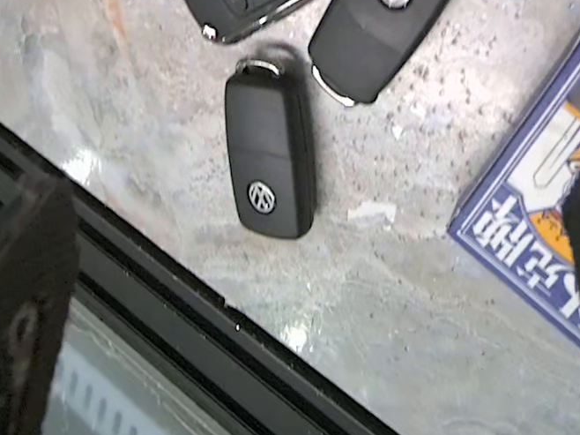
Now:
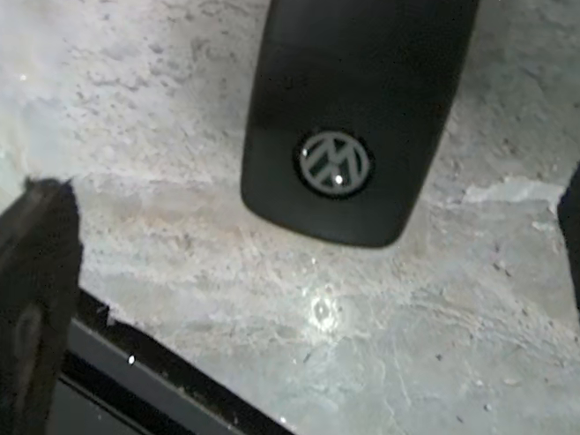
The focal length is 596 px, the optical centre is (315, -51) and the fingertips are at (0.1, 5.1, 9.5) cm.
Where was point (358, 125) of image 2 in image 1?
[264, 178]
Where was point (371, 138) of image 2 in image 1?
[270, 182]
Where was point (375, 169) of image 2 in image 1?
[276, 197]
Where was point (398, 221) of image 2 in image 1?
[302, 223]
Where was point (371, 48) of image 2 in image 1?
[260, 144]
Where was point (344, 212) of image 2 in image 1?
[274, 220]
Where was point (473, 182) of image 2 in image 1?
[349, 207]
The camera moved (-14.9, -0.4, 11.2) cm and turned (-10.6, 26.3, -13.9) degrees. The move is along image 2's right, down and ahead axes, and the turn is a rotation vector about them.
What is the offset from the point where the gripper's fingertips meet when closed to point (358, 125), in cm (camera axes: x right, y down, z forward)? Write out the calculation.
In image 1: (264, 178)
Lens distortion: small
Without the rotation = (264, 178) rotated by (10.6, -26.3, 13.9) degrees = (-83, 30)
Shift in x = -83 − 358 = -441 px
Pixels from centre = -83 − 315 = -398 px
Depth = (focal length × move right − pixels from centre × move ahead) / shift = (596 × (-14.9) − (-398) × 11.2) / (-441) = (-8880.4 − (-4457.6)) / (-441) = -4422.8 / (-441) = 10.0 cm
Right of the camera ≈ 0.7 cm
Down from the camera ≈ 2.8 cm
Offset = (right, down, depth) − fingertips = (0.7, 2.8, 10.0) − (0.1, 5.1, 9.5) = (0.6, -2.3, 0.5) cm
Between the fingers? no
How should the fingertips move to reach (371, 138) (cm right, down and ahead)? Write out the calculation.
In image 1: (270, 182)
Lens distortion: small
Without the rotation = (270, 182) rotated by (10.6, -26.3, 13.9) degrees = (-76, 35)
Shift in x = -76 − 371 = -447 px
Pixels from centre = -76 − 315 = -391 px
Depth = (focal length × move right − pixels from centre × move ahead) / shift = (596 × (-14.9) − (-391) × 11.2) / (-447) = (-8880.4 − (-4379.2)) / (-447) = -4501.2 / (-447) = 10.1 cm
Right of the camera ≈ 1.0 cm
Down from the camera ≈ 3.0 cm
Offset = (right, down, depth) − fingertips = (1.0, 3.0, 10.1) − (0.1, 5.1, 9.5) = (0.9, -2.1, 0.6) cm
Between the fingers? maybe
